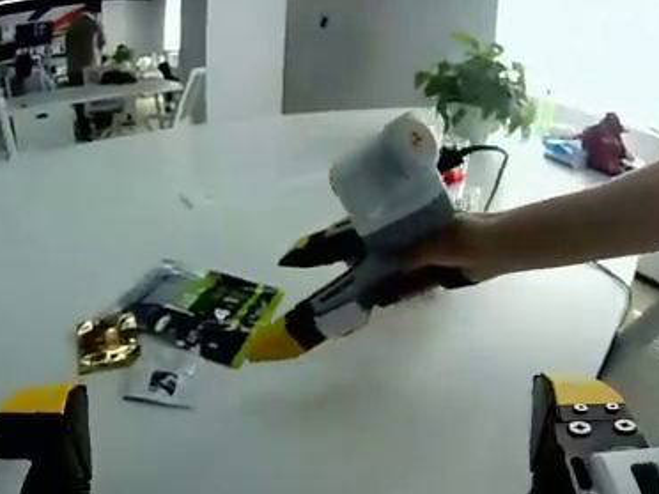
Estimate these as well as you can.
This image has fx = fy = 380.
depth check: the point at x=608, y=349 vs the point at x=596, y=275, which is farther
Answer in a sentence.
Of the pair the point at x=608, y=349 and the point at x=596, y=275, the one farther out is the point at x=596, y=275.

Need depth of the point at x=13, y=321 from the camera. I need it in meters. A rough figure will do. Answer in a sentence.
Relative to the camera, the point at x=13, y=321 sits at a depth of 0.30 m.

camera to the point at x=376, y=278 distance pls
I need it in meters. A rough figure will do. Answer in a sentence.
Looking through the camera, the point at x=376, y=278 is about 0.25 m away.

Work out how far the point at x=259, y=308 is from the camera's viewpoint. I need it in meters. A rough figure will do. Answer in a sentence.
Relative to the camera, the point at x=259, y=308 sits at a depth of 0.38 m.

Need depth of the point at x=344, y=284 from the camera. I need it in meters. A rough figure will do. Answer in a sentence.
Looking through the camera, the point at x=344, y=284 is about 0.26 m away.

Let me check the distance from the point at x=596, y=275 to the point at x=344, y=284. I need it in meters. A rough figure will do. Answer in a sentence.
The real-world distance between the point at x=596, y=275 and the point at x=344, y=284 is approximately 0.44 m.

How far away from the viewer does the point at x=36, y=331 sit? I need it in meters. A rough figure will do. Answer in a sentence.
Relative to the camera, the point at x=36, y=331 sits at a depth of 0.29 m.

